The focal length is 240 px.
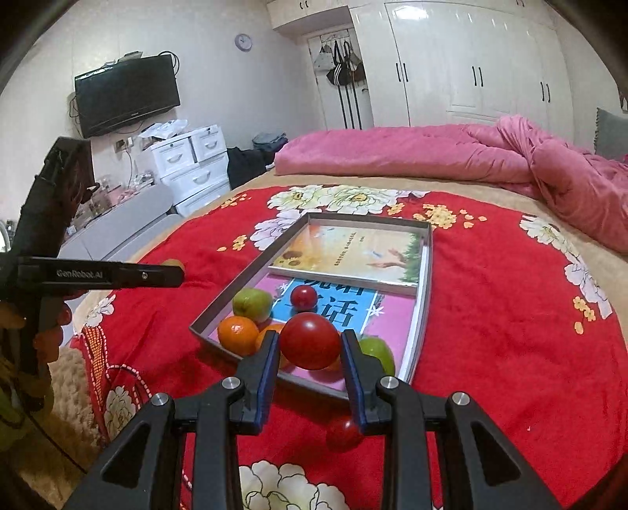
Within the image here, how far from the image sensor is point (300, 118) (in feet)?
8.745

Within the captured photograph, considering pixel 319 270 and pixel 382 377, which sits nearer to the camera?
pixel 382 377

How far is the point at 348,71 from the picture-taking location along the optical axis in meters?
2.284

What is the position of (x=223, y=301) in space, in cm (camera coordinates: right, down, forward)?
(-10.8, 3.3, 28.0)

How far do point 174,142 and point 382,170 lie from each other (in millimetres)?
1234

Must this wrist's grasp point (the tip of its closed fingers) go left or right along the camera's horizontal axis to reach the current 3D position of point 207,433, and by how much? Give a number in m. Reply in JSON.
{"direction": "left", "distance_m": 0.030}

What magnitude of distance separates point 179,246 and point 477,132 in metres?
1.230

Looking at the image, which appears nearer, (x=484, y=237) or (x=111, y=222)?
(x=484, y=237)

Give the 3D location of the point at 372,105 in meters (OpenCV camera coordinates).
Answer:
(0.661, -1.821, 2.069)

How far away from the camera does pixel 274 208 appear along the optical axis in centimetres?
53.4

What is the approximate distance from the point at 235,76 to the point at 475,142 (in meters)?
2.157

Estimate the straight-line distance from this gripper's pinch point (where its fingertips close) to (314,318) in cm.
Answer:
1.9

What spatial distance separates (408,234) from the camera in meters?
0.362

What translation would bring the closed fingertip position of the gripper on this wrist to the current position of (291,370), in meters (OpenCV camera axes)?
(-0.020, 0.053, 0.084)

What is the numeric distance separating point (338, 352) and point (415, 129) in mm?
1227

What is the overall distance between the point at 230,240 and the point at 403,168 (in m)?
0.533

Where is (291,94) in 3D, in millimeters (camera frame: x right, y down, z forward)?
(-254, -2251, 2384)

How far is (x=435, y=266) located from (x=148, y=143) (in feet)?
5.414

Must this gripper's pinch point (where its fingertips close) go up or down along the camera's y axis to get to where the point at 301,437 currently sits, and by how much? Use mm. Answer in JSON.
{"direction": "down", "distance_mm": 96}

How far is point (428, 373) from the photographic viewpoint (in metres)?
0.183

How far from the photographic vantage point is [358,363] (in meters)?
0.088

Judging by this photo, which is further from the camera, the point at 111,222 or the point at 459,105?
the point at 459,105

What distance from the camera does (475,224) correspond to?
0.343 meters

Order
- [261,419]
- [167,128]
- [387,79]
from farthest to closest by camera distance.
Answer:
[387,79]
[167,128]
[261,419]

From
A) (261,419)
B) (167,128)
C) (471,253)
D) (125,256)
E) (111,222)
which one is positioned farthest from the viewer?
(167,128)

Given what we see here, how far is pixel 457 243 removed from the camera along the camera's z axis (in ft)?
1.046

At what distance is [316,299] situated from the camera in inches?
10.42
